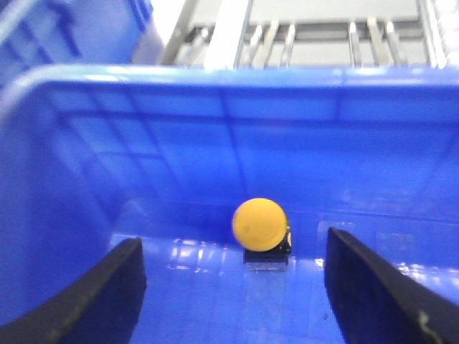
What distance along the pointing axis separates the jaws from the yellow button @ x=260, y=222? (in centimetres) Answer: 11.8cm.
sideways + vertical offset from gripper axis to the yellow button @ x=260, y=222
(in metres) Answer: 0.019m to the right and 0.054m down.
